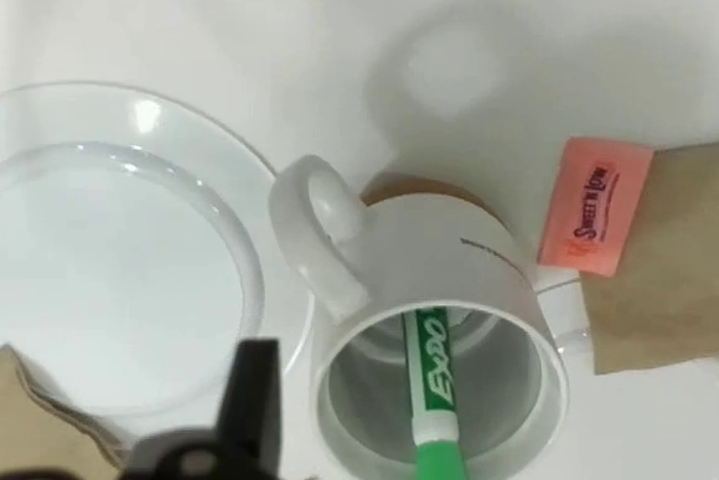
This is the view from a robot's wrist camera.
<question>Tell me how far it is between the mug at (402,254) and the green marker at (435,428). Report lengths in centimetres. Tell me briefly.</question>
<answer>Around 6.4cm, point to point.</answer>
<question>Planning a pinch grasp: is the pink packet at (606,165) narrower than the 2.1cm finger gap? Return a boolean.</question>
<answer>False</answer>
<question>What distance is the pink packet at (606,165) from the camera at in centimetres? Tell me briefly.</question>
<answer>Maybe 38.7cm.</answer>
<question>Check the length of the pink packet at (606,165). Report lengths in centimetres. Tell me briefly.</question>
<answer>I make the pink packet at (606,165) about 5.9cm.</answer>
